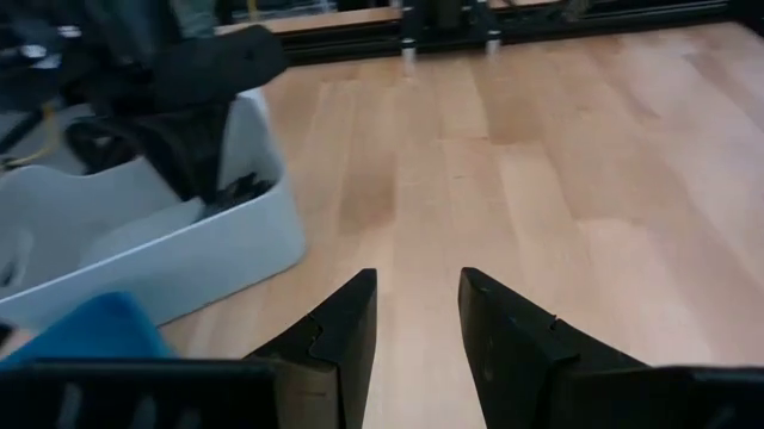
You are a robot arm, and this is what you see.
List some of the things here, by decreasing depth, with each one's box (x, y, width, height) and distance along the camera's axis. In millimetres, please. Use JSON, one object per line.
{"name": "black metal rail", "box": [278, 0, 486, 66], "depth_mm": 500}
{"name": "white plastic bin", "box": [0, 89, 306, 240], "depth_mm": 313}
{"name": "blue plastic object", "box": [0, 292, 174, 75], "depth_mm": 226}

